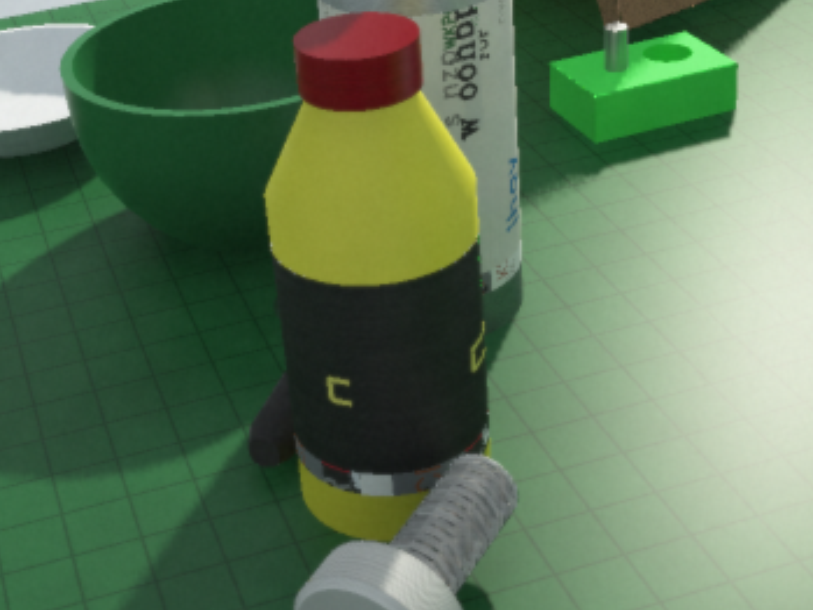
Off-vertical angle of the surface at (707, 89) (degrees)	0 deg
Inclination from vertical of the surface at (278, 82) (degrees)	23 deg
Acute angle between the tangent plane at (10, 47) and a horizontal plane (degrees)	53 deg
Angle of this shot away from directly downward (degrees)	59 deg
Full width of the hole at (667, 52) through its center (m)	0.020 m
